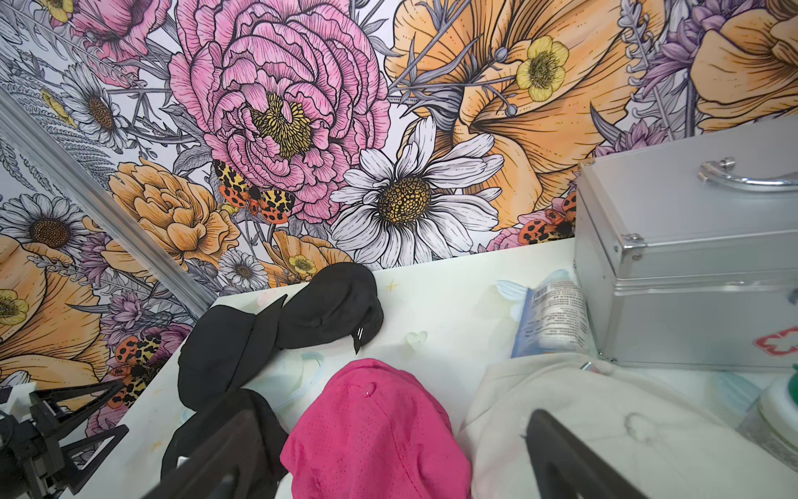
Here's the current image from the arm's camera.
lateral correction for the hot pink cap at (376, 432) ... left
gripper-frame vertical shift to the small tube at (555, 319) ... down: 12.3 centimeters
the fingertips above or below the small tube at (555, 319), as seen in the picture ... below
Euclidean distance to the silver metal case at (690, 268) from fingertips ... 27.0 centimeters
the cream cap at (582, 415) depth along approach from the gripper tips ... 6.2 centimeters
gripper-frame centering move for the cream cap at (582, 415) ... right: 12.6 centimeters / down: 8.0 centimeters
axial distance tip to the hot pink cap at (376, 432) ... 10.3 centimeters
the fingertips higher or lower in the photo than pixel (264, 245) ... lower
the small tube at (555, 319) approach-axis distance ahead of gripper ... 21.3 centimeters
